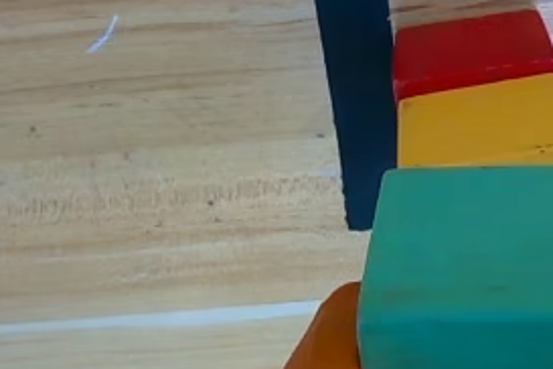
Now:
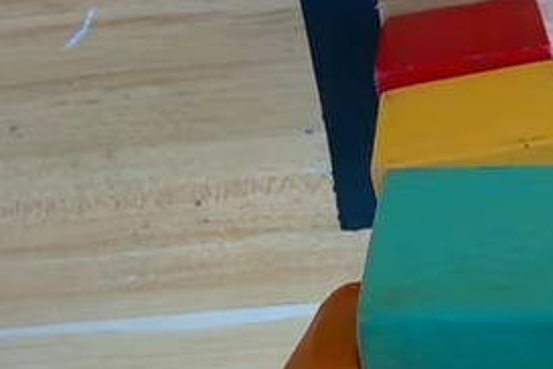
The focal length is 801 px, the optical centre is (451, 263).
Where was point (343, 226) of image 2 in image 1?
[350, 226]
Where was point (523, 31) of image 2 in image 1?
[530, 44]
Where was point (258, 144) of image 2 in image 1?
[271, 147]
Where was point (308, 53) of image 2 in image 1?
[322, 61]
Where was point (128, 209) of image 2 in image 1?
[142, 209]
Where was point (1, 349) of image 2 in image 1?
[10, 344]
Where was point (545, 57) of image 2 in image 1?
out of view
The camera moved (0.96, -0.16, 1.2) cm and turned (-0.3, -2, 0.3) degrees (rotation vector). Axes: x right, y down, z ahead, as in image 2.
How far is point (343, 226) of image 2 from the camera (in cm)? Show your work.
Match in image 1: (350, 226)
Lens distortion: small
With the camera's turn undone = (350, 226) rotated by (0.3, 2, -0.3) degrees = (378, 222)
Parallax in x = 378 − 343 = 35 px
Pixels from centre = 378 − 451 = -73 px
Depth = (focal length × move right − pixels from centre × move ahead) / parallax = (801 × 0.96 − (-73) × 1.2) / 35 = (768.96 − (-87.6)) / 35 = 856.56 / 35 = 24.5 cm
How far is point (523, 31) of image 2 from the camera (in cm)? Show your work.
Match in image 1: (530, 44)
Lens distortion: small
With the camera's turn undone = (530, 44) rotated by (0.3, 2, -0.3) degrees = (557, 38)
Parallax in x = 557 − 523 = 34 px
Pixels from centre = 557 − 451 = 106 px
Depth = (focal length × move right − pixels from centre × move ahead) / parallax = (801 × 0.96 − 106 × 1.2) / 34 = (768.96 − 127.2) / 34 = 641.76 / 34 = 18.9 cm
